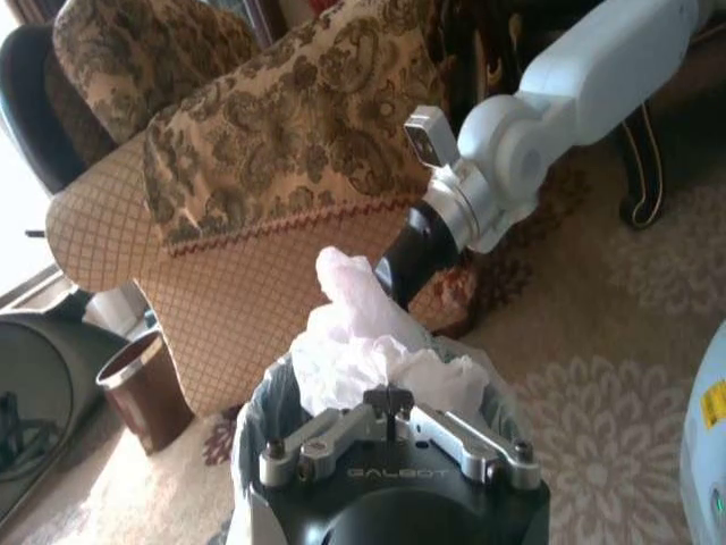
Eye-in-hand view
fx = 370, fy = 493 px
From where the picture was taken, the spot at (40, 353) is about 62.3 inches away.
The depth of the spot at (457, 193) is 15.6 inches.
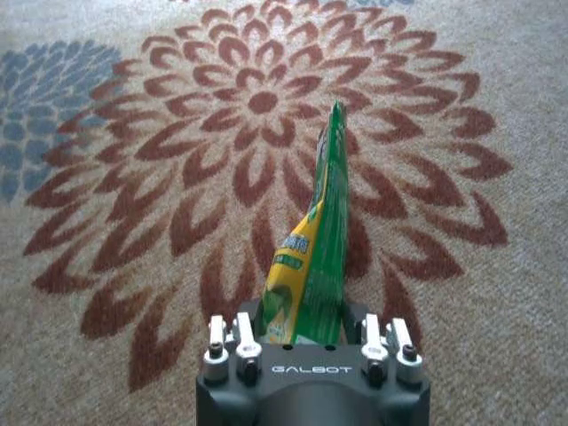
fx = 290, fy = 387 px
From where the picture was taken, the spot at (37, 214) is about 12.4 inches away.
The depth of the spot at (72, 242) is 11.4 inches.
